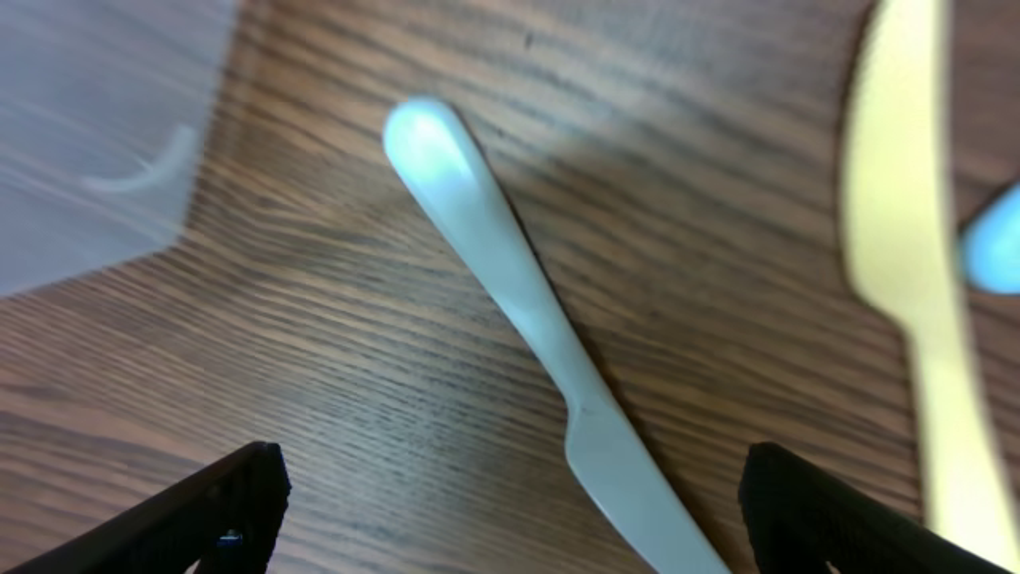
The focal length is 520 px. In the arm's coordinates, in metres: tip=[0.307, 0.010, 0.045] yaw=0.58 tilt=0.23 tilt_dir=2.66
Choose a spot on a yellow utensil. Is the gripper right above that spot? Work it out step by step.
Yellow utensil: at (898, 200)
Spot straight below the gripper: (528, 360)
Error right in the picture ~ 0.090 m
Error up in the picture ~ 0.048 m
Picture right, in the arm's axes = (cos(yaw), sin(yaw)) = (cos(0.58), sin(0.58)) = (0.836, 0.548)
Picture up, in the arm's axes = (-sin(yaw), cos(yaw)) = (-0.548, 0.836)
Move = error right * picture right + error up * picture up = 0.090 * (0.836, 0.548) + 0.048 * (-0.548, 0.836) = (0.049, 0.089) m
Target = tip + move = (0.307, 0.010) + (0.049, 0.089) = (0.356, 0.099) m
Length of the move = sqrt(0.049**2 + 0.089**2) = 0.102 m
Lined up (within 0.02 m)? 0.102 >= 0.02, so no
